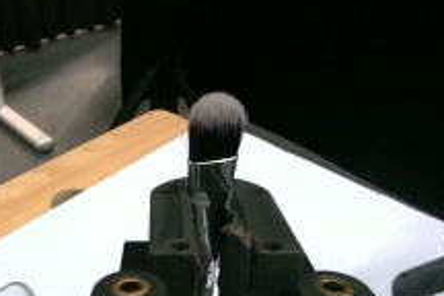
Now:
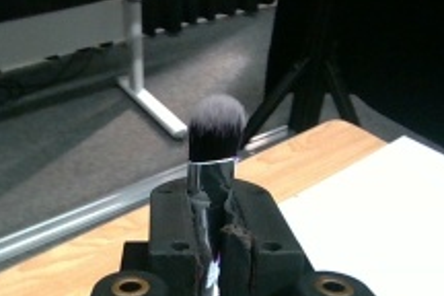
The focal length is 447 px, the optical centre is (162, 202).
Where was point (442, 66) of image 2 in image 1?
[266, 65]
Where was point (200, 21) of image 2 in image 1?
[60, 37]
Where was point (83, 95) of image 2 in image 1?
out of view
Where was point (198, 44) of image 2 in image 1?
[59, 59]
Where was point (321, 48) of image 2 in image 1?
[167, 55]
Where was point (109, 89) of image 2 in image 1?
out of view
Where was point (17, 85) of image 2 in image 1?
out of view
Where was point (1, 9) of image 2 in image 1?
out of view
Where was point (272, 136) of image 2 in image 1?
hidden
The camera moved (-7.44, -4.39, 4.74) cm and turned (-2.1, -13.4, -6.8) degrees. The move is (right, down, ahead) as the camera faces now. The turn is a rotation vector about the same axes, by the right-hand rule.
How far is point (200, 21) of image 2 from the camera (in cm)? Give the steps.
In image 1: (60, 37)
Lens distortion: small
Without the rotation = (60, 37) rotated by (2.1, 13.4, 6.8) degrees = (186, 17)
Parallax in x = 186 - 200 = -14 px
Pixels from centre = 186 - 162 = 24 px
Depth = (focal length * move right - pixels from centre * move ahead) / parallax = (447 * (-7.44) - 24 * 4.74) / (-14) = (-3325.68 - 113.76) / (-14) = -3439.44 / (-14) = 245.7 cm
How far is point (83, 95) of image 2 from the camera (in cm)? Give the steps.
In image 1: out of view, so can't triangulate
Depth: about 186.2 cm
